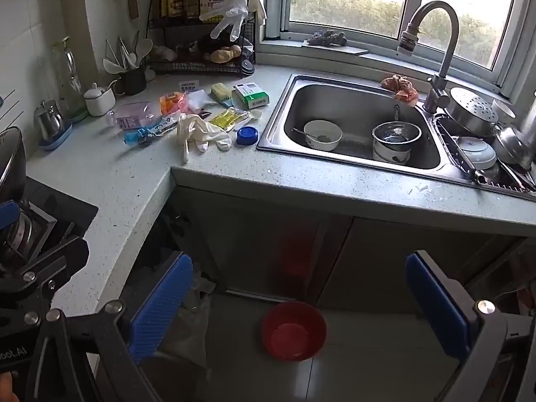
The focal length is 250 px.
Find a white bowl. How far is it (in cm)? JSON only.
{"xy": [319, 127], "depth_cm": 82.8}
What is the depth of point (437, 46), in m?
0.796
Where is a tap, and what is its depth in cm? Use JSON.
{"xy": [437, 98], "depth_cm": 60.9}
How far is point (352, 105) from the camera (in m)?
0.786
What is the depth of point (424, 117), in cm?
67.0
